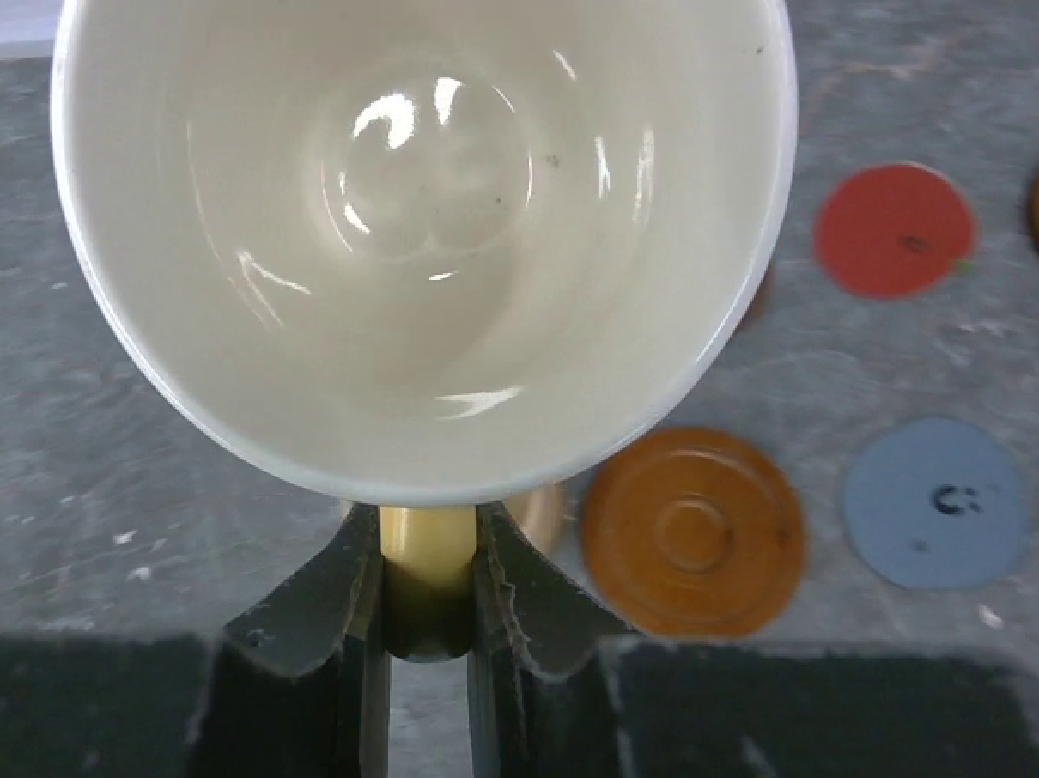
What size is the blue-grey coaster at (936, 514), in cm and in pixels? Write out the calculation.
Physical span ~ 8.3 cm
Edges: (844, 503), (1024, 503)
Span in pixels = 1024 - 844 = 180 px
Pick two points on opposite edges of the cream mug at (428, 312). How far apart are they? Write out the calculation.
Physical span ~ 6.9 cm
Edges: (105, 312), (742, 312)
Span in pixels = 742 - 105 = 637 px
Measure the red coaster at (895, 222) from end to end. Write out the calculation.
Physical span ~ 8.5 cm
Edges: (831, 274), (952, 187)
Span in pixels = sqrt((952 - 831)**2 + (274 - 187)**2) = 149 px
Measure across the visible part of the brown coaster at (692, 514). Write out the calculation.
Physical span ~ 10.6 cm
Edges: (583, 532), (802, 532)
Span in pixels = 802 - 583 = 219 px
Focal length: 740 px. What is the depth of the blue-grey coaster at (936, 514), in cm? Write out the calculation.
Distance from the camera = focal length * physical span / span in pixels = 740 * 8.3 / 180 = 34.1 cm
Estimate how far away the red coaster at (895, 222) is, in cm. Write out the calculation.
Distance from the camera = focal length * physical span / span in pixels = 740 * 8.5 / 149 = 42.2 cm
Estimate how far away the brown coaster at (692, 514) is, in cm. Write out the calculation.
Distance from the camera = focal length * physical span / span in pixels = 740 * 10.6 / 219 = 35.8 cm
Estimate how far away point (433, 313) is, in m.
0.109
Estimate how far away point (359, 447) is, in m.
0.091
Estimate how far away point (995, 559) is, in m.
0.353
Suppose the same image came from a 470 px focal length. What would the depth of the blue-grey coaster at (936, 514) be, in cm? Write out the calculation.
Distance from the camera = focal length * physical span / span in pixels = 470 * 8.3 / 180 = 21.7 cm
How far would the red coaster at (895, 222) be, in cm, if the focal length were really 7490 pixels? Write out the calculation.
Distance from the camera = focal length * physical span / span in pixels = 7490 * 8.5 / 149 = 427.3 cm
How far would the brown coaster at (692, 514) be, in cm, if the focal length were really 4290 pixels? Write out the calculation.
Distance from the camera = focal length * physical span / span in pixels = 4290 * 10.6 / 219 = 207.6 cm
